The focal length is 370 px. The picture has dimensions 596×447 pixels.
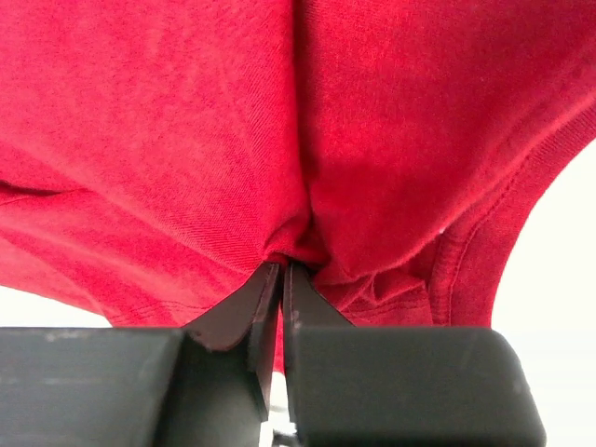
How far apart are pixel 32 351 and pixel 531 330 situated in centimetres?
18.8

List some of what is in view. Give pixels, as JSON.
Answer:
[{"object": "maroon cloth", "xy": [185, 140]}]

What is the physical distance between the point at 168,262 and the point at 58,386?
0.132 metres

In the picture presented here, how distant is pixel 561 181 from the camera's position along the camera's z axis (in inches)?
4.77

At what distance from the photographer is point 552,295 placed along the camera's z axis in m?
0.150

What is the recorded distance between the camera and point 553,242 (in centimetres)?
13.6

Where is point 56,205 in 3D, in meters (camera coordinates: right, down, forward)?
(-0.105, -0.010, 0.157)

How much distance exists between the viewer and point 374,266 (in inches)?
4.95

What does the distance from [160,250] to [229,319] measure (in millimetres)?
87

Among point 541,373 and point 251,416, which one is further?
point 541,373

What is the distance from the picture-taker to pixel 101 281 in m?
0.177

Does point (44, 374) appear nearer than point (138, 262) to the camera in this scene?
Yes

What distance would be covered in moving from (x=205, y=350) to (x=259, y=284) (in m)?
0.071

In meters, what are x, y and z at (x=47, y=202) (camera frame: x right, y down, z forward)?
(-0.110, -0.012, 0.157)

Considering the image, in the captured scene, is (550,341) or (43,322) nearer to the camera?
(550,341)

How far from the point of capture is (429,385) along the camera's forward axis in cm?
3.1

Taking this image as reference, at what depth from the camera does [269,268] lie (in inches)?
5.01

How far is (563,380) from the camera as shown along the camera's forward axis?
178 millimetres
